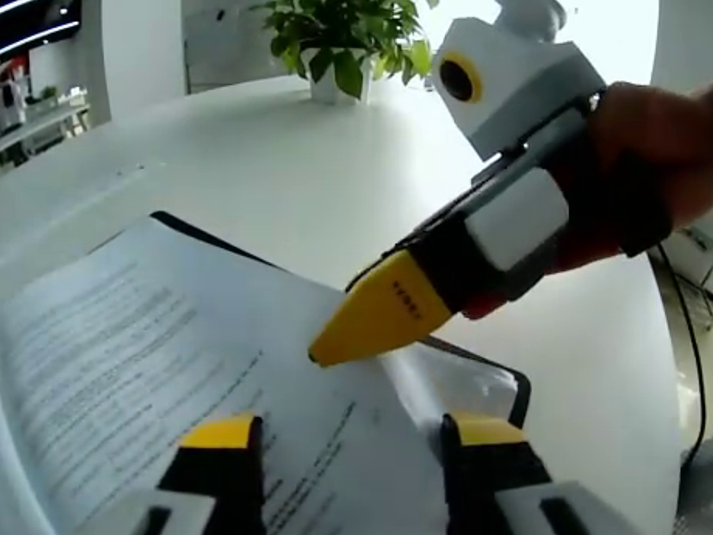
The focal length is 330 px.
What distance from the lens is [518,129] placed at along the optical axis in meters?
0.126

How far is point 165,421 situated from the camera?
0.360 ft

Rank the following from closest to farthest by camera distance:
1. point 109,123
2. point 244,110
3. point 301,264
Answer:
point 301,264 < point 244,110 < point 109,123

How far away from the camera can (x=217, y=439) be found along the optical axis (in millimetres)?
80

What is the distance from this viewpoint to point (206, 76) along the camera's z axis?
2.612 m

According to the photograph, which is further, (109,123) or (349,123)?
(109,123)

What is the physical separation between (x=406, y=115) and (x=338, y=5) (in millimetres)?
270

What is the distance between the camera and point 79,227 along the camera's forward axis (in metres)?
0.240

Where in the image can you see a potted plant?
(346,30)

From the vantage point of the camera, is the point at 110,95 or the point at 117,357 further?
the point at 110,95

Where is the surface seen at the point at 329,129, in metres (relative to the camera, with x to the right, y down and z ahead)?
(-0.041, -0.211, 0.467)

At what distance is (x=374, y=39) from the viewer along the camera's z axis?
46.3 centimetres

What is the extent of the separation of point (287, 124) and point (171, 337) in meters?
0.437

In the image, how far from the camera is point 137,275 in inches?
7.20

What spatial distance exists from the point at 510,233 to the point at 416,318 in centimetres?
4.2

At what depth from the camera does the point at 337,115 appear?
0.553 m

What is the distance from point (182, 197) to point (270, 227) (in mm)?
117

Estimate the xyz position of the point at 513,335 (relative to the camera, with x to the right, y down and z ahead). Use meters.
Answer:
(0.092, 0.040, 0.172)
